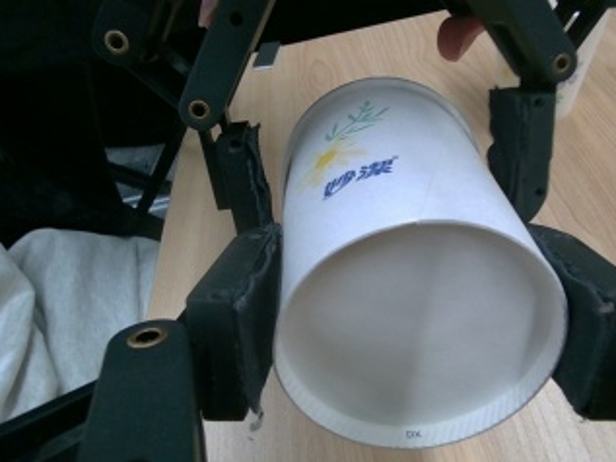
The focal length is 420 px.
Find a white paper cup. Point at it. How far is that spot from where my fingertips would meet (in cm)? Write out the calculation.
Where the fingertips would meet: at (399, 264), depth ≈ 11.2 cm
White paper cup: at (422, 317), depth ≈ 7.5 cm
Forward = object depth - fingertip depth = 7.5 - 11.2 = -3.7 cm
Right of the fingertips ≈ 0.1 cm
Down from the fingertips ≈ 0.7 cm
Straight-line distance = √(forward² + right² + down²) = √((-3.7)² + 0.1² + 0.7²) = 3.8 cm
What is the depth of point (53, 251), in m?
0.272
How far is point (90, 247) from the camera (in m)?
0.290
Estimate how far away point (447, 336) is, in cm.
7.7
